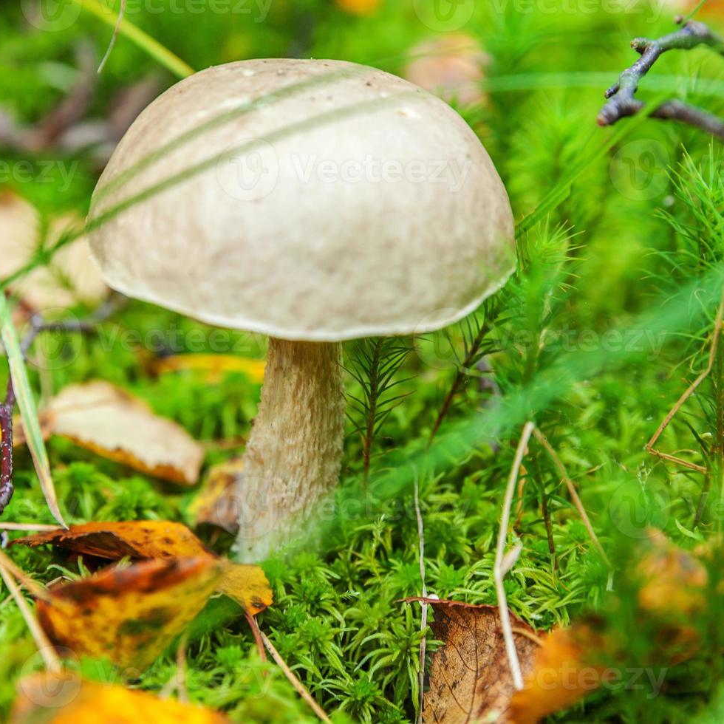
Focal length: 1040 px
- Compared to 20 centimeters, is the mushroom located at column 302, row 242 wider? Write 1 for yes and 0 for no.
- 0
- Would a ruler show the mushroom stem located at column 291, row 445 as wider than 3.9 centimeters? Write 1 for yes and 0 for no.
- 0
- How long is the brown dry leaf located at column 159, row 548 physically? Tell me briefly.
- Maybe 5.4 centimeters.
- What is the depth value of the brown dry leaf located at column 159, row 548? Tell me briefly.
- 21.6 centimeters or so.
